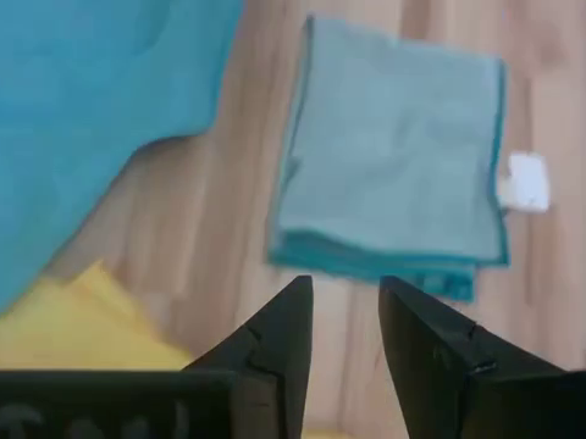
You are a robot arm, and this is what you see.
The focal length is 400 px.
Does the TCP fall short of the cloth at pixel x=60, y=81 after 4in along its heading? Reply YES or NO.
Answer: YES
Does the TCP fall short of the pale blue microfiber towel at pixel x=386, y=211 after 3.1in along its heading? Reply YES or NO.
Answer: YES
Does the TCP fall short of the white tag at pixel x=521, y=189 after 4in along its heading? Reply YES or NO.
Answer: YES
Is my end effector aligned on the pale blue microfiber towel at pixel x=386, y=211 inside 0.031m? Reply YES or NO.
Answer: NO
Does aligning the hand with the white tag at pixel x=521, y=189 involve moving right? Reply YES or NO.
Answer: YES
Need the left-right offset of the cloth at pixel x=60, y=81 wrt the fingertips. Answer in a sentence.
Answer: Measured left/right from the fingertips, the cloth at pixel x=60, y=81 sits 17.8cm left.
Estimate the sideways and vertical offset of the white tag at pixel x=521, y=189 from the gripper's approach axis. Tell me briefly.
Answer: Move 16.8cm right and 3.5cm down.
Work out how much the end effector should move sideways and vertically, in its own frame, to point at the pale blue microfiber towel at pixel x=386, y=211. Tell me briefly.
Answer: Shift 4.8cm right and 4.2cm down.
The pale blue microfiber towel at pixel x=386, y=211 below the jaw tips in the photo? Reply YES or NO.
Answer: NO.
